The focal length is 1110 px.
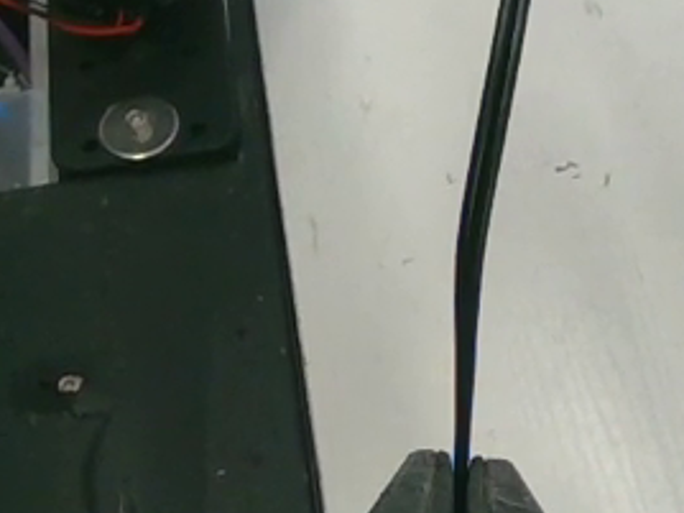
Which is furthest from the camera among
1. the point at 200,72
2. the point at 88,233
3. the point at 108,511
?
the point at 200,72

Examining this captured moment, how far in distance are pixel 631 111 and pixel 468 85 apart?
65 mm

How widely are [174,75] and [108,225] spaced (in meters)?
0.07

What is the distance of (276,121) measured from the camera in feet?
1.46

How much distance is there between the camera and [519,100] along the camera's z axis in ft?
1.44

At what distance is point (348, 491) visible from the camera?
36.0 centimetres

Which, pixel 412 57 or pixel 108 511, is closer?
pixel 108 511

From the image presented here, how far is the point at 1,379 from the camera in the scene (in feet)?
1.28

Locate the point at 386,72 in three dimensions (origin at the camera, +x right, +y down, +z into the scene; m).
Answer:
(0.019, -0.073, 0.453)

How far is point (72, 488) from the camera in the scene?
0.37m

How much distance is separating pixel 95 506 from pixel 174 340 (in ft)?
0.21

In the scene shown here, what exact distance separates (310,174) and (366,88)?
47 millimetres

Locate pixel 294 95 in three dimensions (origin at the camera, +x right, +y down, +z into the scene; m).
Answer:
(-0.017, -0.063, 0.450)

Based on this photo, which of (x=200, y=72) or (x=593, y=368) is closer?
(x=593, y=368)

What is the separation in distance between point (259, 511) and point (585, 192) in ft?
0.55

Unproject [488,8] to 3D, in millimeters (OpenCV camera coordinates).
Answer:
(62, -102, 466)

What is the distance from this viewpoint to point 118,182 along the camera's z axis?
43.2 cm

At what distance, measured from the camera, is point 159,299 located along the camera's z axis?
15.87 inches

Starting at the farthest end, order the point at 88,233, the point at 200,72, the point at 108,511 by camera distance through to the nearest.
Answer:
the point at 200,72 → the point at 88,233 → the point at 108,511

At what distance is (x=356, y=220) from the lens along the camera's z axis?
0.42 meters

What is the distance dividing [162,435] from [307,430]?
48 millimetres

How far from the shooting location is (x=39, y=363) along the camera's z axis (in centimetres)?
39.3
